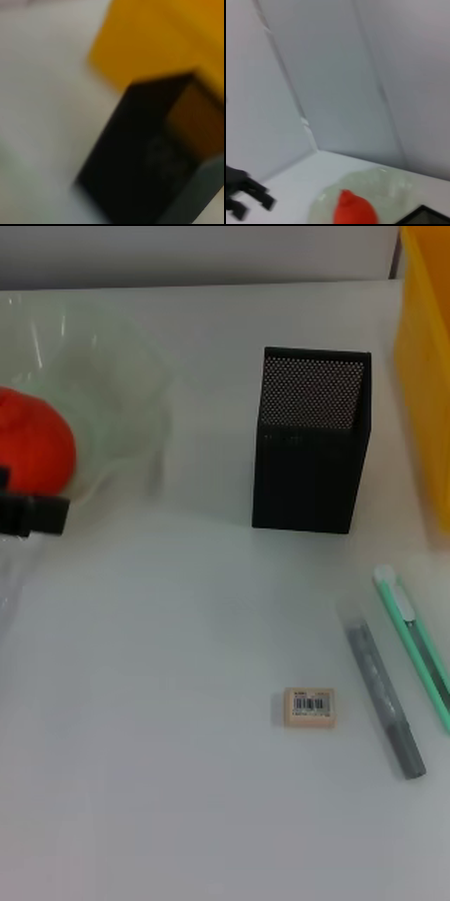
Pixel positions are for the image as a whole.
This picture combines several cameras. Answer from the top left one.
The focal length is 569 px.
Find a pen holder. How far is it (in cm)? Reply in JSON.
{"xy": [162, 159], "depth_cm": 36.0}
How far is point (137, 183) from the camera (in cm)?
38.0
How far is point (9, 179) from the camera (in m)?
0.382
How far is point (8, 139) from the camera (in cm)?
42.0
